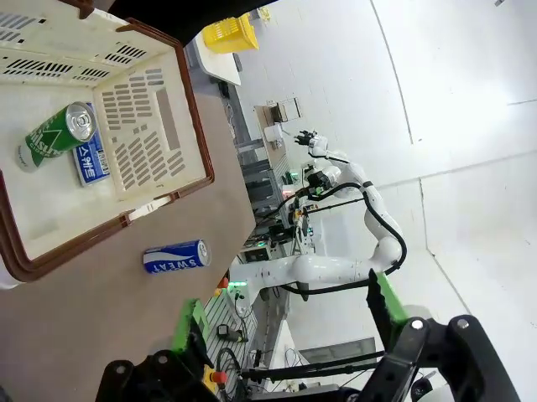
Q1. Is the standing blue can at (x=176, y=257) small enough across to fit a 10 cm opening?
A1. yes

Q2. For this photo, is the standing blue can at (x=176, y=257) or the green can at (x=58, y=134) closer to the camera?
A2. The green can is nearer the lens.

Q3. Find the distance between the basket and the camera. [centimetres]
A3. The basket sits about 49.4 cm away.

